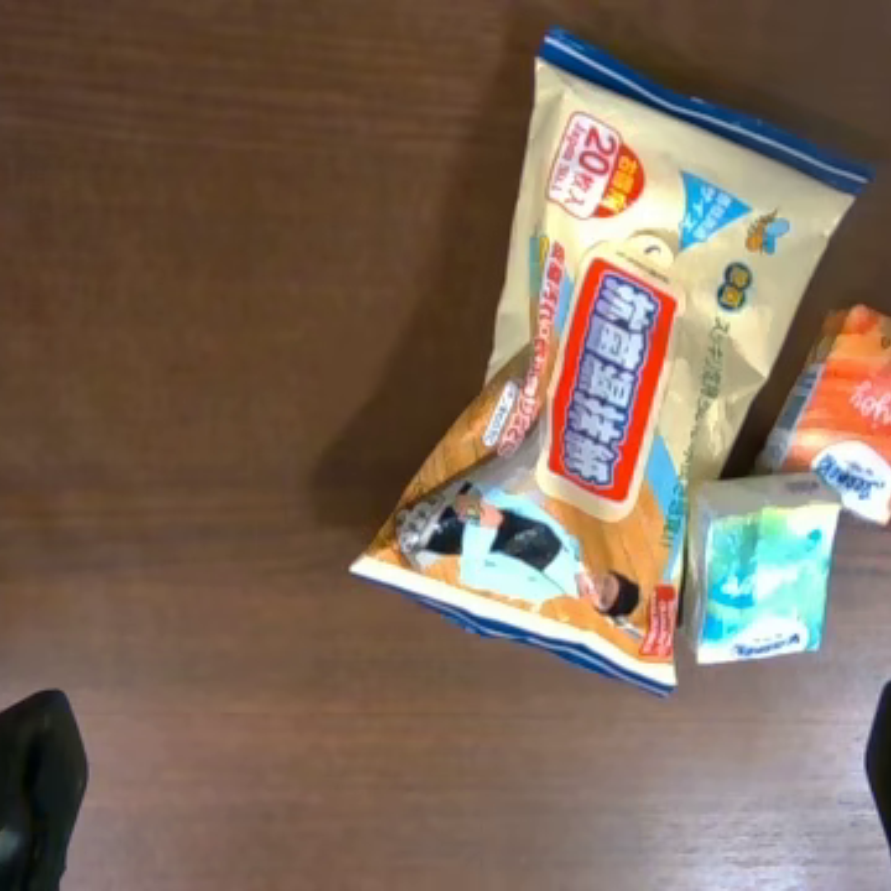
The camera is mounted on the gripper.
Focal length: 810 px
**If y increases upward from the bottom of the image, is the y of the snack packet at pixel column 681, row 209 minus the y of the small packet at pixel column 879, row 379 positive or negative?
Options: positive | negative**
positive

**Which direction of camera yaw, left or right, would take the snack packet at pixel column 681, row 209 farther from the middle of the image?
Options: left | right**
left

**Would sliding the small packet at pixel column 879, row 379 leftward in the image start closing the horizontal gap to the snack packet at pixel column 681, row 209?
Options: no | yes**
yes

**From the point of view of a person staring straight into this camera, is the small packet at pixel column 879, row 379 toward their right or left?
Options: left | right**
left

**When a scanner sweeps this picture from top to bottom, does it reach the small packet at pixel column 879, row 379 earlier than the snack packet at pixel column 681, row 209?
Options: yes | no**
no

